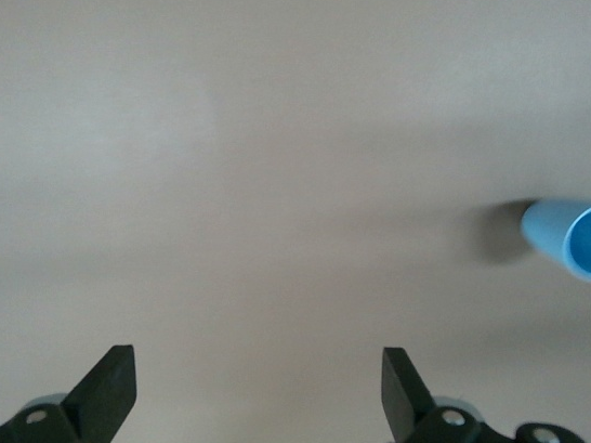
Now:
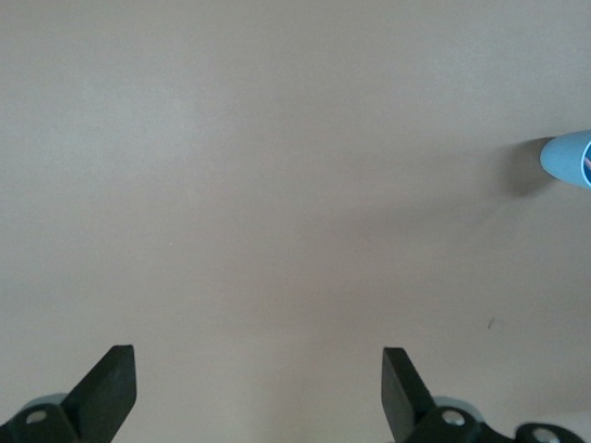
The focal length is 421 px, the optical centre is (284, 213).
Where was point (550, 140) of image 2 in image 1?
[532, 204]
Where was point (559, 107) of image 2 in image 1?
[545, 166]
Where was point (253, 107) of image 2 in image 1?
[190, 147]
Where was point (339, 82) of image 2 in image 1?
[292, 123]
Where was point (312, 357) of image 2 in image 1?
[251, 430]
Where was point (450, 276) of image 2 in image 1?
[412, 348]
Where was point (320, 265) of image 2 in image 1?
[263, 330]
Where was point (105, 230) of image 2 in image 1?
[14, 277]
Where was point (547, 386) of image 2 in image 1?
out of view
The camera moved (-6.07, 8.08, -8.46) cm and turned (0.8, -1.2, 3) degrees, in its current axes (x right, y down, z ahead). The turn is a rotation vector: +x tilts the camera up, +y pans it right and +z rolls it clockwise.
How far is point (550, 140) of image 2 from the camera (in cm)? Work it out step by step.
In image 1: (532, 204)
Lens distortion: small
With the camera's turn undone = (532, 204) rotated by (-0.8, 1.2, -3) degrees = (543, 196)
Parallax in y = 196 - 140 = 56 px
Pixels from centre = 196 - 213 = -17 px
Depth = (focal length * move down - pixels from centre * move ahead) / parallax = (421 * 8.08 - (-17) * (-8.46)) / 56 = (3401.68 - 143.82) / 56 = 3257.86 / 56 = 58.2 cm
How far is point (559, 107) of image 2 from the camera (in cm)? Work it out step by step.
In image 1: (545, 166)
Lens distortion: small
With the camera's turn undone = (545, 166) rotated by (-0.8, 1.2, -3) degrees = (554, 157)
Parallax in y = 157 - 107 = 50 px
Pixels from centre = 157 - 213 = -56 px
Depth = (focal length * move down - pixels from centre * move ahead) / parallax = (421 * 8.08 - (-56) * (-8.46)) / 50 = (3401.68 - 473.76) / 50 = 2927.92 / 50 = 58.6 cm
